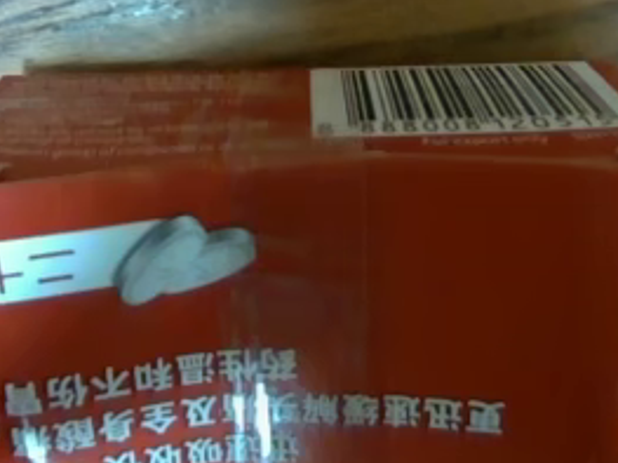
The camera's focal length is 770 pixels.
So how far away from us is pixel column 170, row 88 in this picture in millimetres?
Answer: 82 millimetres
What's the z-distance of pixel column 393, row 393 from the camera in millimetres?
Answer: 66 millimetres
Distance of pixel column 412, row 88 from the lens in millimetres?
Answer: 80 millimetres
Pixel column 579, row 334 is how far from the camera in millimetres?
Answer: 63 millimetres
